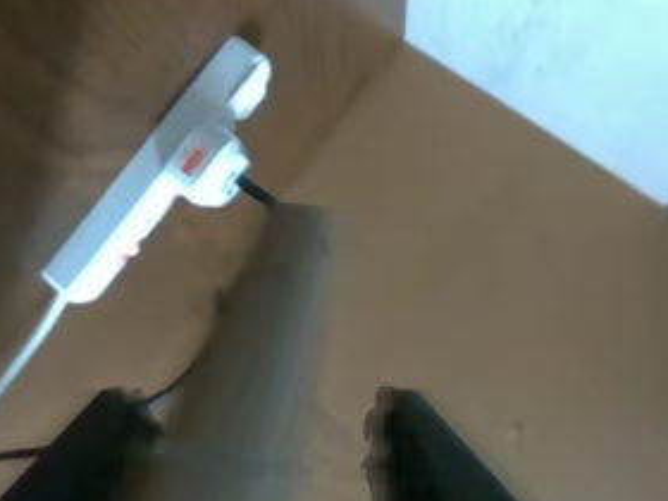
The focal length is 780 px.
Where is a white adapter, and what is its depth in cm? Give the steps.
Location: (189, 165)
Endpoints: (85, 301), (268, 68)
Size in the image = √((268 - 85)² + (301 - 68)²) = 296 px
True size ≈ 19.9 cm
Depth = focal length · true size / size in the image = 780 · 19.9 / 296 = 52.4 cm
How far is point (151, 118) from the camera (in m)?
0.495
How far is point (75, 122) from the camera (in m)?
0.417
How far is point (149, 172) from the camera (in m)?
0.500
